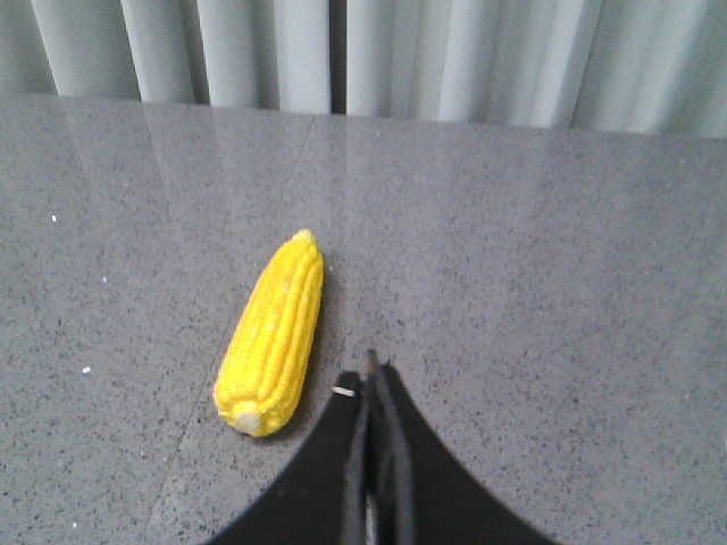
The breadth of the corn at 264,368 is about 46 mm.
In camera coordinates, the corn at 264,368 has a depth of 312 mm.
